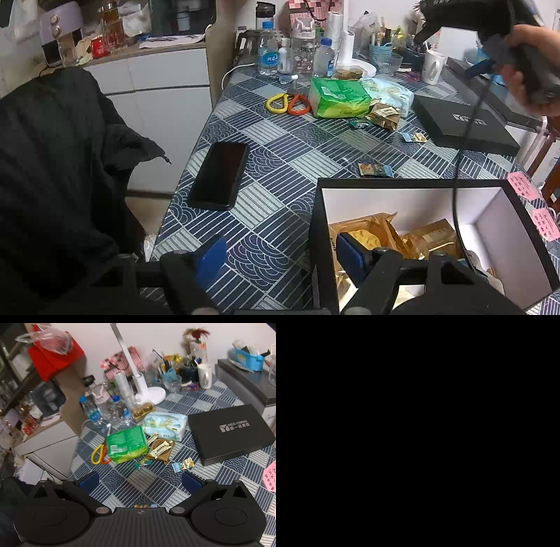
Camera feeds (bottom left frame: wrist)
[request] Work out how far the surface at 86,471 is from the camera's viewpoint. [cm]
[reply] The surface at 86,471 sits about 48.5 cm away.
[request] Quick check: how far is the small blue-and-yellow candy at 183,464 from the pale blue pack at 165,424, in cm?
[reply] Roughly 15.1 cm.
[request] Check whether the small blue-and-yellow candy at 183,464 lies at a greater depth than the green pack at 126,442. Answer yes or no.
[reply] No
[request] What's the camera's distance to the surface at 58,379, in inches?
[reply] Looks like 23.2 in.
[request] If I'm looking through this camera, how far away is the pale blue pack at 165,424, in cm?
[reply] Roughly 43.8 cm from the viewpoint.
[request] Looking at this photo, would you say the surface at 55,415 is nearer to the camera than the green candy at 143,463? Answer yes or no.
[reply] No
